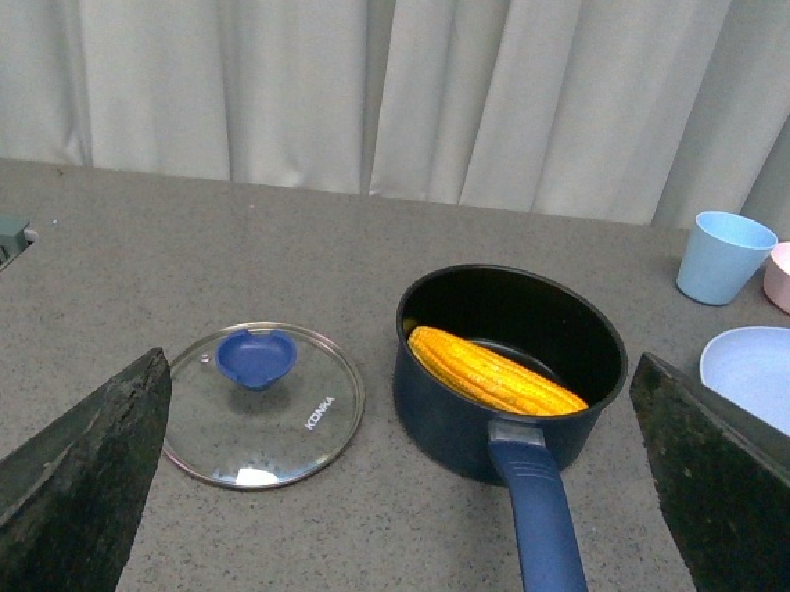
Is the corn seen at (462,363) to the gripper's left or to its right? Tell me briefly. Right.
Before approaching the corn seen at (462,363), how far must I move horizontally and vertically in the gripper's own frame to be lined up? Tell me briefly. Move the gripper 7.5 cm right and 19.5 cm down.
